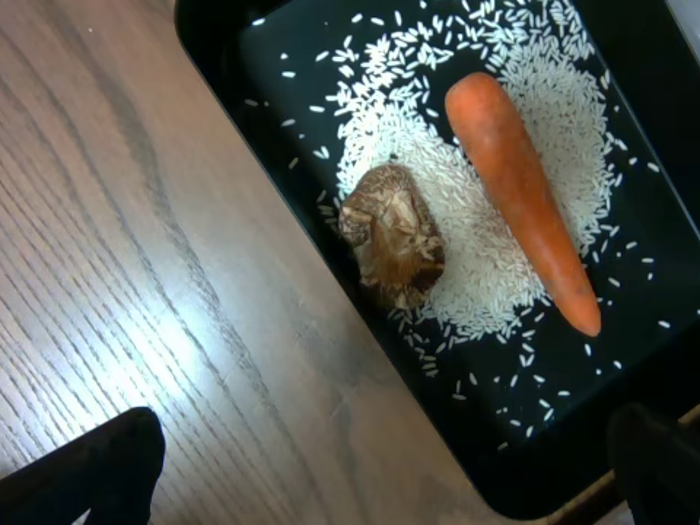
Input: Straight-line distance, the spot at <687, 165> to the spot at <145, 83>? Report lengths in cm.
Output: 26.8 centimetres
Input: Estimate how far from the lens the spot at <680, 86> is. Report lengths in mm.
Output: 209 millimetres
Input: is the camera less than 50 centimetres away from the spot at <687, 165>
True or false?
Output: true
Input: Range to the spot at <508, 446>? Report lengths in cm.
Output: 24.0 centimetres
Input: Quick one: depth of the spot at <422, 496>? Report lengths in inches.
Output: 9.5 inches
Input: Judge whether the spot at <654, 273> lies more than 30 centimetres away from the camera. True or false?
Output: false
